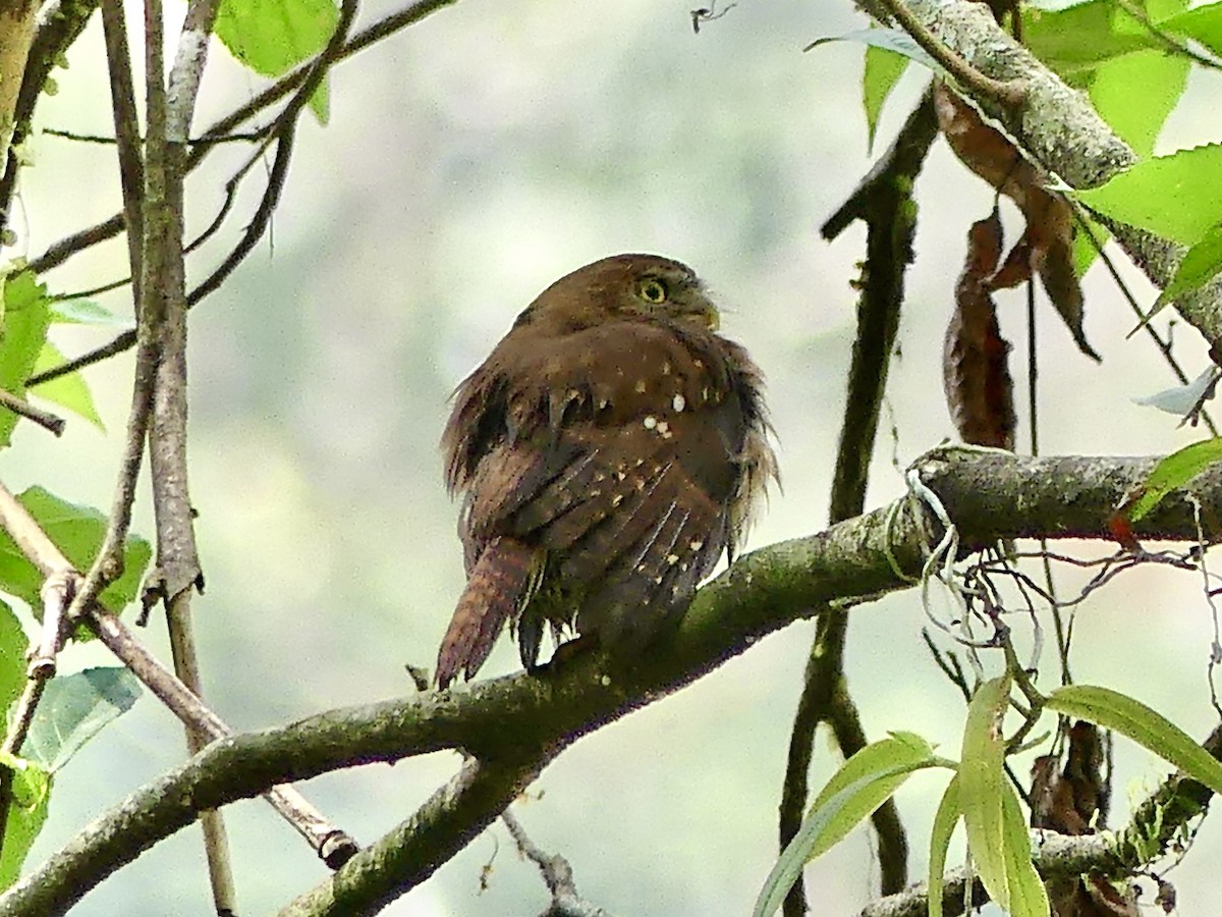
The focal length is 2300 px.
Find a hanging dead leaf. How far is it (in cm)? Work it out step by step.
Pixel: (1029, 201)
Opposite edges: (943, 84), (1098, 357)
Span in the image = √((1098 - 943)² + (357 - 84)²) = 314 px
Actual span ≈ 10.5 cm
Depth = focal length · actual span / span in the image = 2300 · 10.5 / 314 = 76.9 cm
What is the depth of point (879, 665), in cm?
107.0
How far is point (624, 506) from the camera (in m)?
0.798
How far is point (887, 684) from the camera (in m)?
1.061
